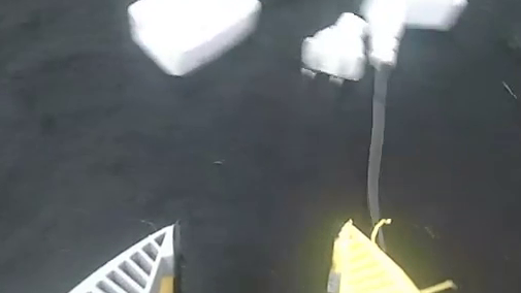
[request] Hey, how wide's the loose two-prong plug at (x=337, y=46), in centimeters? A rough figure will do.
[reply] Around 3 centimeters across.
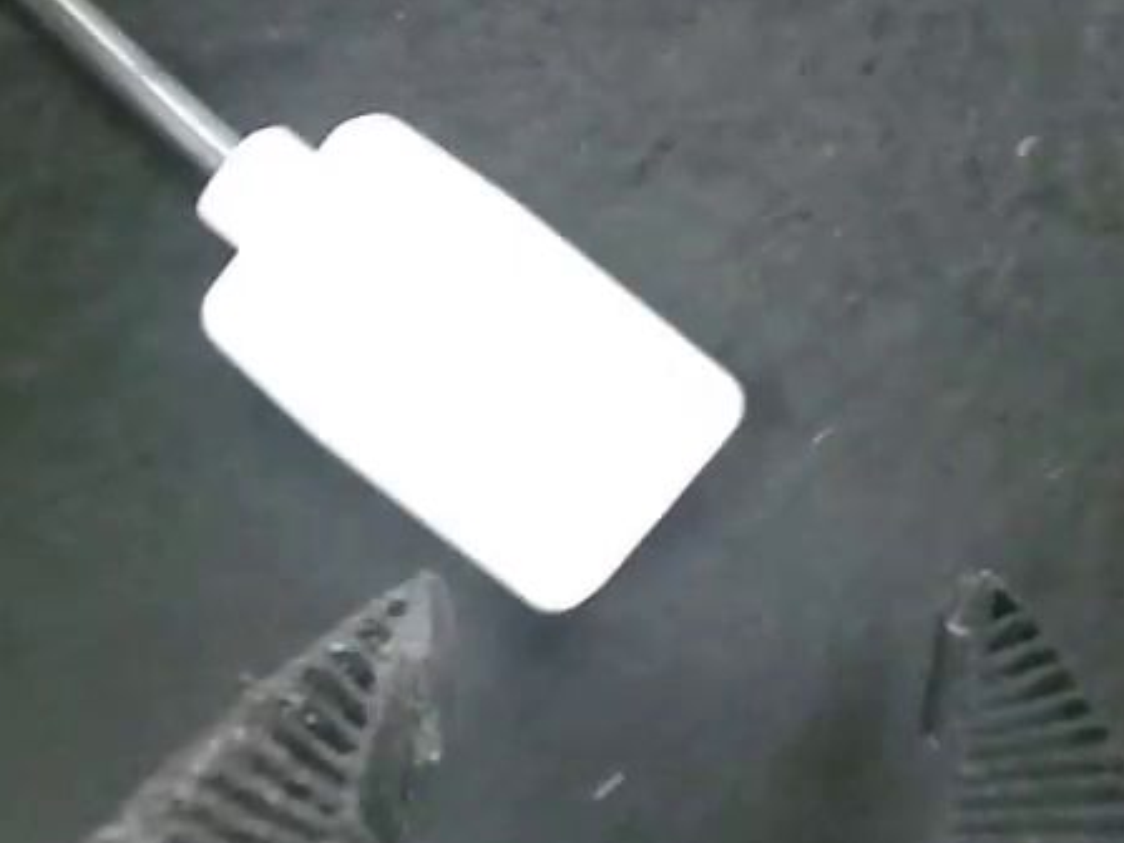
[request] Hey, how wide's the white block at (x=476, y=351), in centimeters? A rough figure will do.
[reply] Around 3 centimeters across.
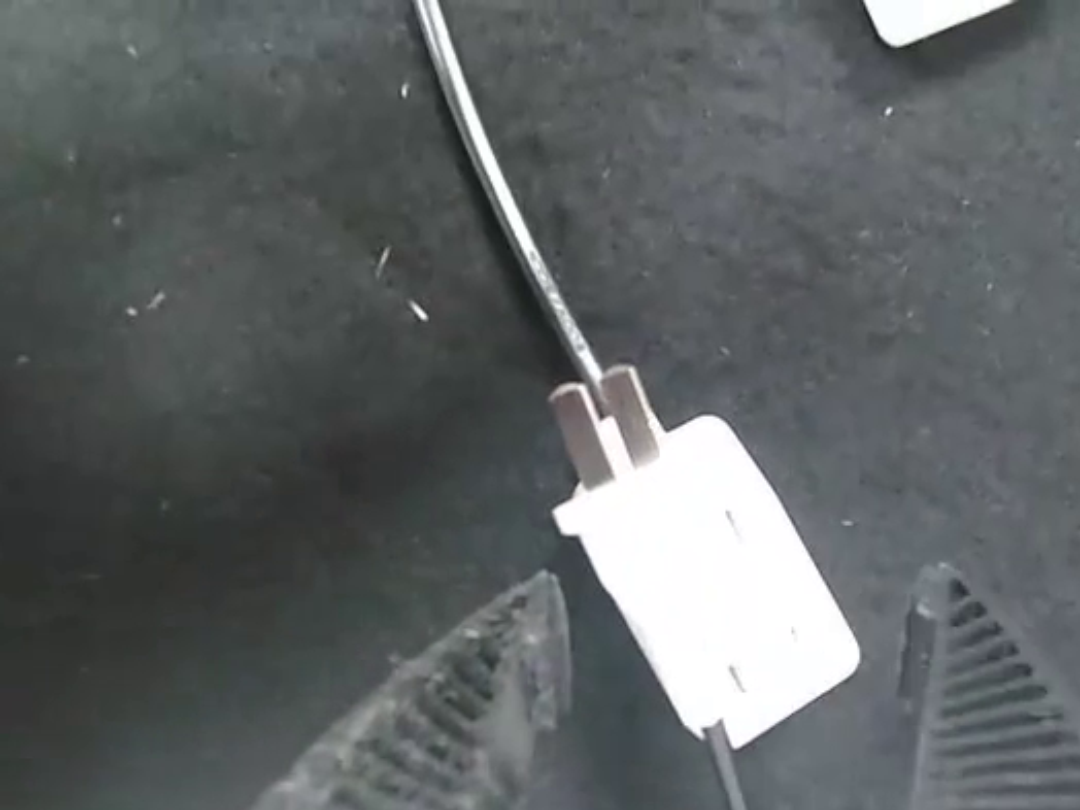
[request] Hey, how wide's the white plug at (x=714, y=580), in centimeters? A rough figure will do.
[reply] Around 3 centimeters across.
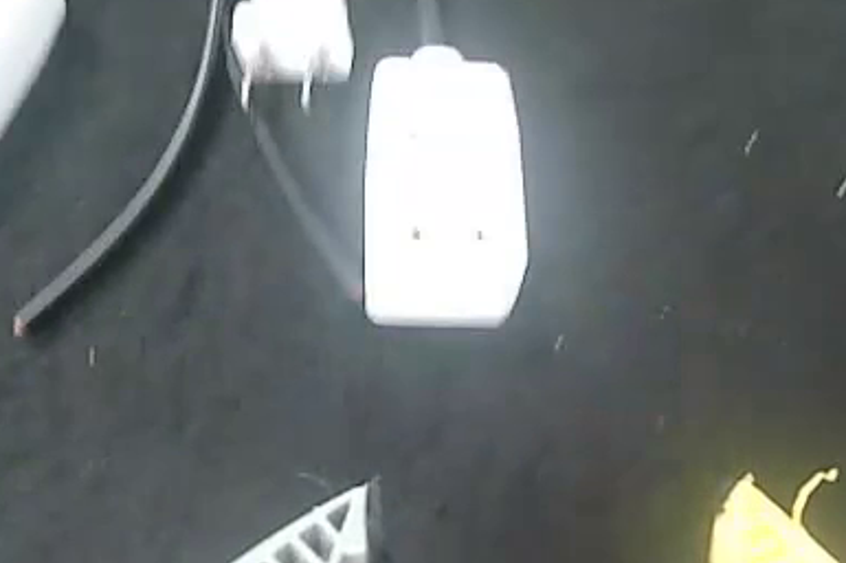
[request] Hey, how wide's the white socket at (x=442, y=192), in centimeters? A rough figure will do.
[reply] Around 3 centimeters across.
